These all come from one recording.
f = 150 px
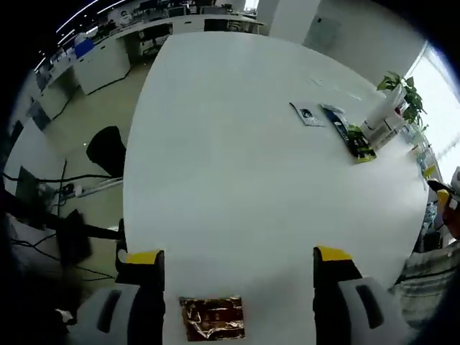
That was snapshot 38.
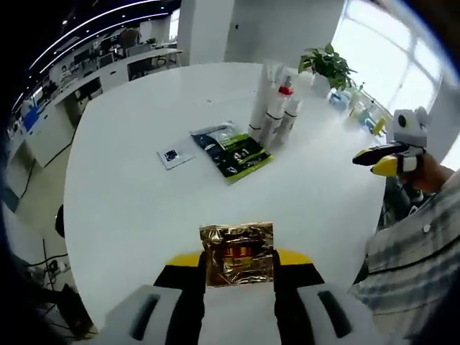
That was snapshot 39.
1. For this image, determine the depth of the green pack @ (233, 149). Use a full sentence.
The distance between the lens and the green pack @ (233, 149) is 30.4 cm.
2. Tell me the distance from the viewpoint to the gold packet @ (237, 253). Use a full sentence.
From the lens, the gold packet @ (237, 253) is about 11.5 cm away.
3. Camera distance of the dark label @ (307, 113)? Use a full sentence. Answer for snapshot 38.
The distance between the lens and the dark label @ (307, 113) is 24.9 cm.
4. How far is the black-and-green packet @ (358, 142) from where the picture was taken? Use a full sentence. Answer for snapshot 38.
In camera coordinates, the black-and-green packet @ (358, 142) has a depth of 24.3 cm.
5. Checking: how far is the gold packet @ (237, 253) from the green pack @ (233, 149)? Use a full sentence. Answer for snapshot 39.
From the gold packet @ (237, 253) to the green pack @ (233, 149) it is 22.7 cm.
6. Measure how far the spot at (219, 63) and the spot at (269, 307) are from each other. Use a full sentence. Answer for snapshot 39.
From the spot at (219, 63) to the spot at (269, 307) it is 117.3 cm.
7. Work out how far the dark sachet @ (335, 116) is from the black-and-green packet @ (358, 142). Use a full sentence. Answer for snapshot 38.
distance from the dark sachet @ (335, 116) to the black-and-green packet @ (358, 142) is roughly 7.8 cm
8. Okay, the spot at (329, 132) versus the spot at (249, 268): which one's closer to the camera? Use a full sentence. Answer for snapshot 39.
Between the spot at (329, 132) and the spot at (249, 268), the lens is nearest to the spot at (249, 268).
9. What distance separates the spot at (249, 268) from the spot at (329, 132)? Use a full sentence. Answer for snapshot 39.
The spot at (249, 268) and the spot at (329, 132) are 51.7 cm apart.
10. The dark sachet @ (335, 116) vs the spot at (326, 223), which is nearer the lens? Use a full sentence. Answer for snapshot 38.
Of the spot at (326, 223) and the dark sachet @ (335, 116), the one nearer the lens is the spot at (326, 223).
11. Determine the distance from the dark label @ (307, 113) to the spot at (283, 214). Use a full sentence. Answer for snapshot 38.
The dark label @ (307, 113) and the spot at (283, 214) sit about 20.5 cm from each other.
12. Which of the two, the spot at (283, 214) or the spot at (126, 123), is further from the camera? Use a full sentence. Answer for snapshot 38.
From the camera's viewpoint, the farther of the spot at (283, 214) and the spot at (126, 123) is the spot at (126, 123).
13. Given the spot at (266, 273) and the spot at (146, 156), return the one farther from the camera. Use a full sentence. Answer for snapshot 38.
Looking at the spot at (266, 273) and the spot at (146, 156), the one further back is the spot at (146, 156).
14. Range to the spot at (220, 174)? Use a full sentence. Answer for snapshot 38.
From where the picture was taken, the spot at (220, 174) is about 17.5 cm away.
